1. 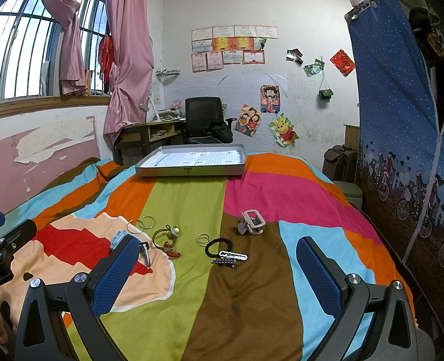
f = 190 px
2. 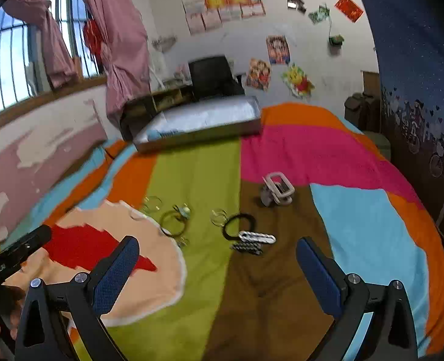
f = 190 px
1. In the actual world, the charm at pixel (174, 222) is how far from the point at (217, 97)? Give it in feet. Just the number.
5.3
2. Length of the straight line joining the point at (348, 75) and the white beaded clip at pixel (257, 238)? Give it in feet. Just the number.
8.0
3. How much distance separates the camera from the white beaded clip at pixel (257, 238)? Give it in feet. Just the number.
0.9
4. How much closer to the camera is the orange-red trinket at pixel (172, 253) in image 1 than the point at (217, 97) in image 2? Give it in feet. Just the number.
4.4
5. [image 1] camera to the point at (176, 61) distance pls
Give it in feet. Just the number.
7.0
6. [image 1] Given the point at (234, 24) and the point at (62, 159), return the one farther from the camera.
point at (234, 24)
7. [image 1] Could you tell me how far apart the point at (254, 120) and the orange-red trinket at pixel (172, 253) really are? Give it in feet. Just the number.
7.1
